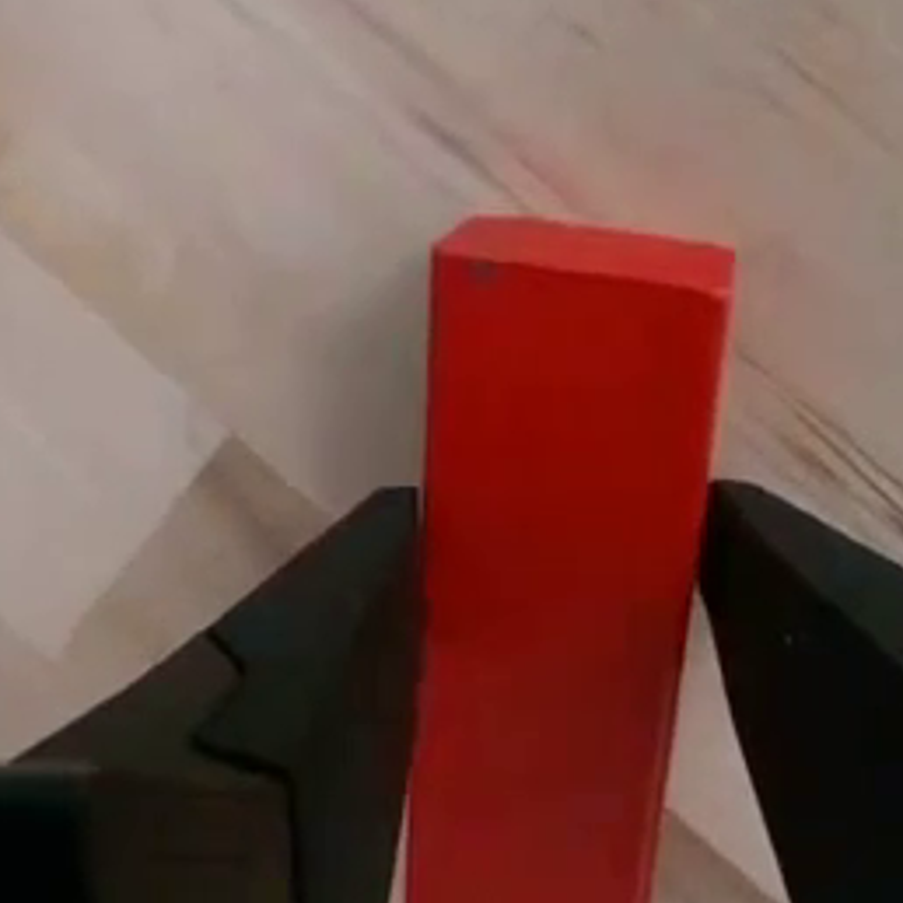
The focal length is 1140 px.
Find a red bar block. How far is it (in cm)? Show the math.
Location: (575, 309)
Endpoints: (430, 582), (687, 614)
Span in the image = sqrt((687 - 430)**2 + (614 - 582)**2) = 259 px
Physical span ~ 2.1 cm
Distance from the camera = focal length * physical span / span in the image = 1140 * 2.1 / 259 = 9.2 cm
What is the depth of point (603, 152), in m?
0.09
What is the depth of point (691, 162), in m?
0.09
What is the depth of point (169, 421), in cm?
10.7
